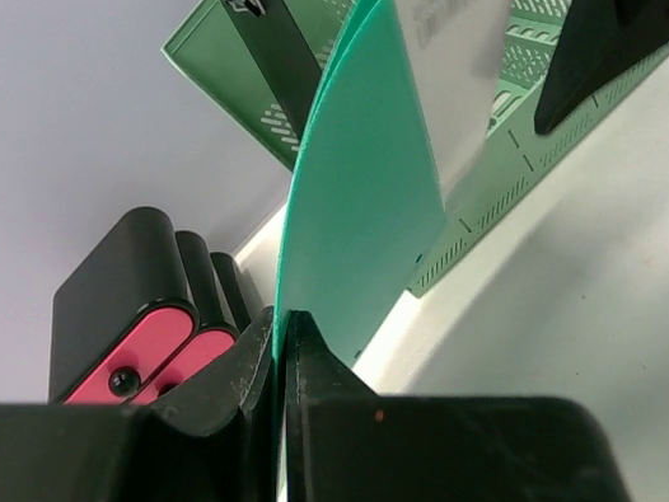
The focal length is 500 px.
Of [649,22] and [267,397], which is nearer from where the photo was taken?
[267,397]

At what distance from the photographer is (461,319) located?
0.460 meters

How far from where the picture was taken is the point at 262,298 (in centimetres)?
65.2

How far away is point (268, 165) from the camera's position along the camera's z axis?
722 mm

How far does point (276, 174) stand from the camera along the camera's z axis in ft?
2.409

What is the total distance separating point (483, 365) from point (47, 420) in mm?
427

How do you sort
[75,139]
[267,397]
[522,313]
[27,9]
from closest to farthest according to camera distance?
[267,397] < [522,313] < [27,9] < [75,139]

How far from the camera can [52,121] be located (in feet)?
1.881

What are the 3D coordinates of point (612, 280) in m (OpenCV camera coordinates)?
(0.217, 0.023, 0.397)

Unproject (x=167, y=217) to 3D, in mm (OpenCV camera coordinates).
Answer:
(-206, -41, 603)

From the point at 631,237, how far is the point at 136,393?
0.470m

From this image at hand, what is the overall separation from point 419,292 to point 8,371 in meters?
0.643

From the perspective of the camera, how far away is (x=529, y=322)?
0.420 metres

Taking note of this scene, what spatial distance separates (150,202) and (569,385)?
1.808ft

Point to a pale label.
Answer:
(464, 62)

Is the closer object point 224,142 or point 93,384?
point 93,384

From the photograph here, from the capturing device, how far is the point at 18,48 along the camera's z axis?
1.714ft

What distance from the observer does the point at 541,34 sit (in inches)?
22.74
